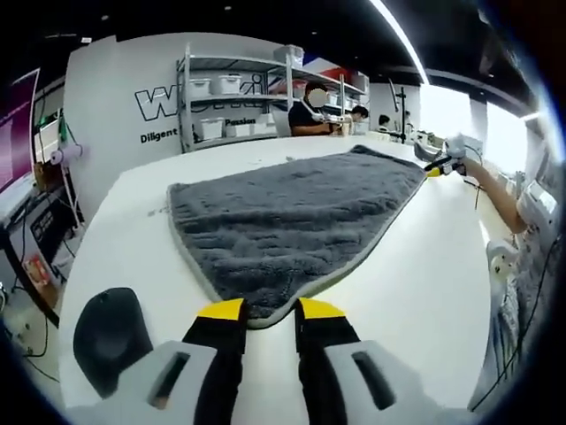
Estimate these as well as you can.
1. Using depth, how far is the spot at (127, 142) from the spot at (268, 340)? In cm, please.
271.6 centimeters.
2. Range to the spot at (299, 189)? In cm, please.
30.1 centimeters.
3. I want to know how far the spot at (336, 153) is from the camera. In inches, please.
25.3 inches.
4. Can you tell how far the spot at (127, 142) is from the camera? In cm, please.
171.8 centimeters.
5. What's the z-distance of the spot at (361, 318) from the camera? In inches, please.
4.2 inches.
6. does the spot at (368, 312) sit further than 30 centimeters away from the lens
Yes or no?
No.
